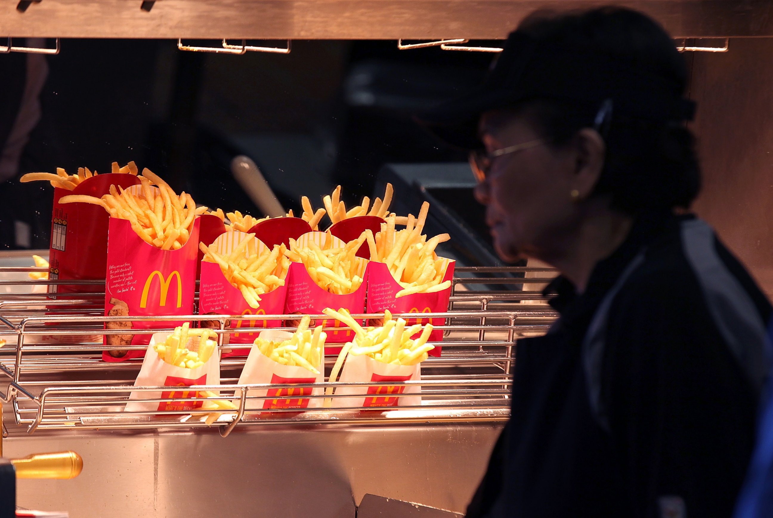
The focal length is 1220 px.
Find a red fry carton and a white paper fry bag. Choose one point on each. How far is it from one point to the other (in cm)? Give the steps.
Red fry carton: at (145, 284), depth ≈ 137.3 cm
White paper fry bag: at (171, 379), depth ≈ 126.7 cm
Gap in the image plane ≈ 10.8 cm
Depth gap = 137.3 - 126.7 = 10.6 cm
Straight-line distance = √(gap in the image plane² + depth gap²) = √(10.8² + 10.6²) = 15.1 cm
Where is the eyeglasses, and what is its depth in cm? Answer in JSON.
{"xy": [488, 159], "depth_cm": 96.2}
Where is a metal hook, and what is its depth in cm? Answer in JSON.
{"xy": [260, 48], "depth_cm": 127.0}
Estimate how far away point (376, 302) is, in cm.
144.2
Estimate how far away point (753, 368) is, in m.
0.84
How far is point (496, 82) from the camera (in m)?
0.94
